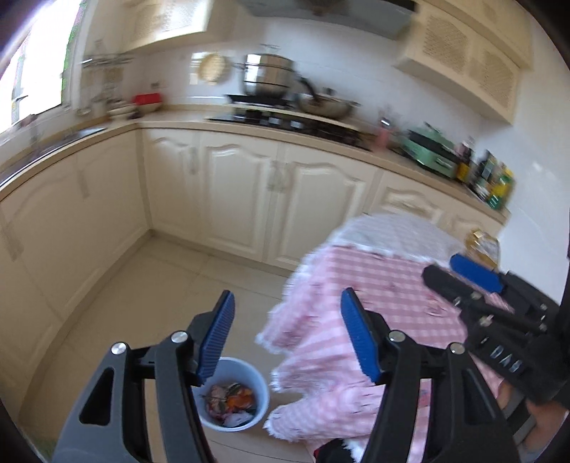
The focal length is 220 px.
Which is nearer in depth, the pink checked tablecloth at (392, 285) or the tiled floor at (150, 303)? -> pink checked tablecloth
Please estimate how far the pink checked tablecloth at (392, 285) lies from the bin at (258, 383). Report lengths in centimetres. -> 51.6
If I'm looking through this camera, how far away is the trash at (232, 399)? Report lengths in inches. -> 24.8
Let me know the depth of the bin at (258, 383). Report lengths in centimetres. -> 57.1
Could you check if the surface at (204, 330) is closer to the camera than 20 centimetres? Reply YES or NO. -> YES
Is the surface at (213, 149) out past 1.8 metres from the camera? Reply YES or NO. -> NO
